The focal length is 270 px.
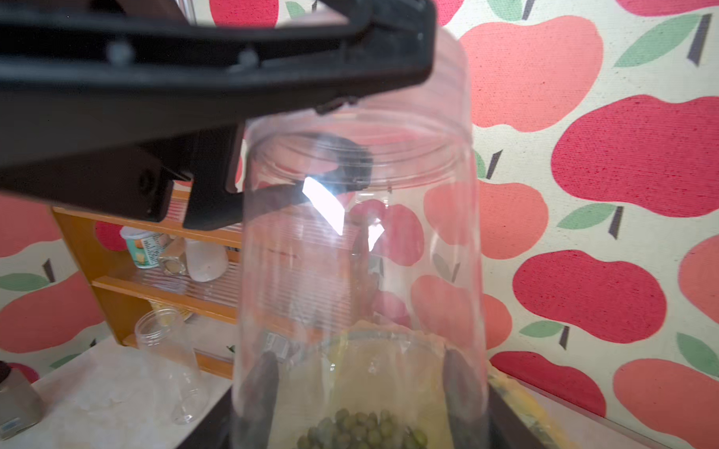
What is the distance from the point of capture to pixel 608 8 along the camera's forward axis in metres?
0.312

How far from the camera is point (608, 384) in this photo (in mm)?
458

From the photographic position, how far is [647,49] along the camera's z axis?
1.017 ft

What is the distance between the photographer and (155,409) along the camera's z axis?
44.3 centimetres

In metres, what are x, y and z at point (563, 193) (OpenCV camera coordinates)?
(0.305, -0.044, 0.398)

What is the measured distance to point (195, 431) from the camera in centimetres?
6.3

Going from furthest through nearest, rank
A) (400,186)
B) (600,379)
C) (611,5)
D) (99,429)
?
(600,379) → (99,429) → (611,5) → (400,186)

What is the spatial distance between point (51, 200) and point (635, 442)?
27.45 inches

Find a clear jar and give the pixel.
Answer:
(356, 254)

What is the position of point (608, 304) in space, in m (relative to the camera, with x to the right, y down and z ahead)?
(0.388, 0.116, 0.419)

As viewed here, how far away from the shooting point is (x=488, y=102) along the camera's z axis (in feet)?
1.316

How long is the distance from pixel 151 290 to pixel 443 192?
0.545 metres

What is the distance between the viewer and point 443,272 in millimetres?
64

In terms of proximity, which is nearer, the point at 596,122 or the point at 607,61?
the point at 607,61

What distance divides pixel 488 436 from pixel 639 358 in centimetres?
56.3

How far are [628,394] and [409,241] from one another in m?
0.636

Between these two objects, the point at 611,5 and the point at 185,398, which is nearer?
the point at 611,5

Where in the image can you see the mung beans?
(362, 438)

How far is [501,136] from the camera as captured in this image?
40.9 cm
